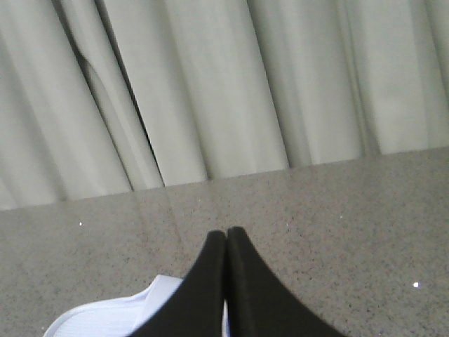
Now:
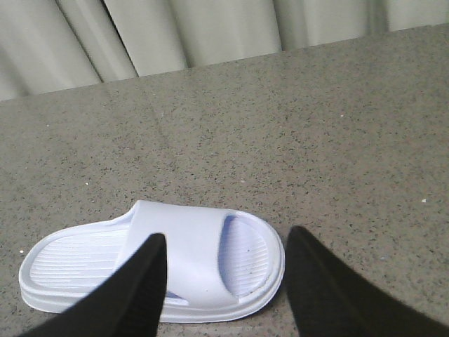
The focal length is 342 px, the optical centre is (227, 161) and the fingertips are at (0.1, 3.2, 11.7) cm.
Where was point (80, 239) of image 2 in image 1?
[101, 314]
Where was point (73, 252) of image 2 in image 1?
[94, 325]
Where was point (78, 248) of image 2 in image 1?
[98, 321]
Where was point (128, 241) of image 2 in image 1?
[143, 313]
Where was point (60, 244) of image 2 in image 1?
[83, 318]
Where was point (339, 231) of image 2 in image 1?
[339, 311]
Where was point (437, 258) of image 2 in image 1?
[429, 333]
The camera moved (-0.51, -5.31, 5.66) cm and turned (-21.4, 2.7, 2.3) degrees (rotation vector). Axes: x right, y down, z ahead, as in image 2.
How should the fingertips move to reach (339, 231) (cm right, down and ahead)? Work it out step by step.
Match in image 1: (339, 311)
Lens distortion: small
Without the rotation = (339, 311) rotated by (21.4, -2.7, -2.3) degrees = (316, 170)
Shift in y = 170 - 231 = -61 px
Pixels from centre = 170 - 161 = 9 px
Depth = (focal length * move down - pixels from centre * move ahead) / shift = (342 * (-5.31) - 9 * 5.66) / (-61) = (-1816.02 - 50.94) / (-61) = -1866.96 / (-61) = 30.6 cm
Right of the camera = (x - centre x) * depth / focal length = (339 - 227) * 30.6 / 342 = 10.0 cm
Down from the camera = (y - centre y) * depth / focal length = (231 - 161) * 30.6 / 342 = 6.3 cm
Offset = (right, down, depth) - fingertips = (10.0, 6.3, 30.6) - (0.1, 3.2, 11.7) = (9.9, 3.1, 18.9) cm
Between the fingers? no
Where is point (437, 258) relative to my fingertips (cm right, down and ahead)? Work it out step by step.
Match in image 1: (429, 333)
Lens distortion: small
Without the rotation = (429, 333) rotated by (21.4, -2.7, -2.3) degrees = (393, 184)
Shift in y = 184 - 258 = -74 px
Pixels from centre = 184 - 161 = 23 px
Depth = (focal length * move down - pixels from centre * move ahead) / shift = (342 * (-5.31) - 23 * 5.66) / (-74) = (-1816.02 - 130.18) / (-74) = -1946.2 / (-74) = 26.3 cm
Right of the camera: about 15.9 cm
Down from the camera: about 7.4 cm
Offset = (right, down, depth) - fingertips = (15.9, 7.4, 26.3) - (0.1, 3.2, 11.7) = (15.8, 4.2, 14.6) cm
Between the fingers? no
